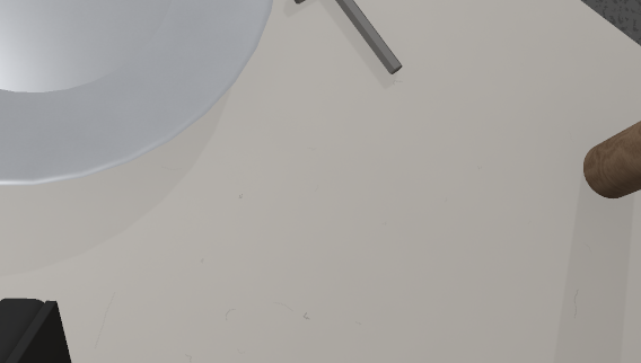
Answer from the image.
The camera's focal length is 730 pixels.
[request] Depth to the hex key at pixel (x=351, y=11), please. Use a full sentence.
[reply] In this image, the depth of the hex key at pixel (x=351, y=11) is roughly 32.1cm.
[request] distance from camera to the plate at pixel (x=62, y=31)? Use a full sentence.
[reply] From where the picture was taken, the plate at pixel (x=62, y=31) is about 30.5cm away.
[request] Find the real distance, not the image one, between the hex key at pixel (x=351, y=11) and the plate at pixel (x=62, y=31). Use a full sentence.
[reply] In the real scene, the hex key at pixel (x=351, y=11) and the plate at pixel (x=62, y=31) are separated by 12.1cm, point to point.
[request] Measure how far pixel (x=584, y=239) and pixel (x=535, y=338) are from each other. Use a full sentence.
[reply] The Euclidean distance from pixel (x=584, y=239) to pixel (x=535, y=338) measures 5.0cm.
